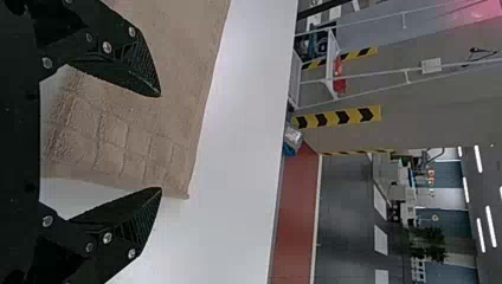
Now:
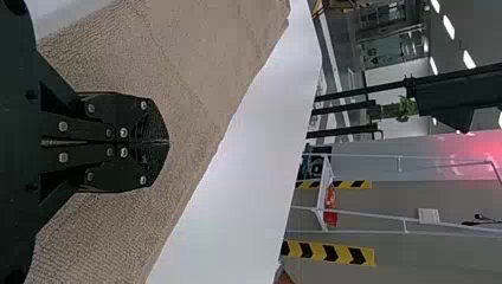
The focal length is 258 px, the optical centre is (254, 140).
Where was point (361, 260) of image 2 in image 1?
[370, 116]
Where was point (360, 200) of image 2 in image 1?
[367, 66]
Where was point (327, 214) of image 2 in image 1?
[336, 83]
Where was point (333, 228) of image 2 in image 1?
[343, 96]
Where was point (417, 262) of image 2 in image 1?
[418, 106]
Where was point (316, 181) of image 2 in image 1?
[324, 59]
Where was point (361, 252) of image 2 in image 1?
[369, 110]
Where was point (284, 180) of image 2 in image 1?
[286, 16]
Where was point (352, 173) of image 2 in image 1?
[358, 42]
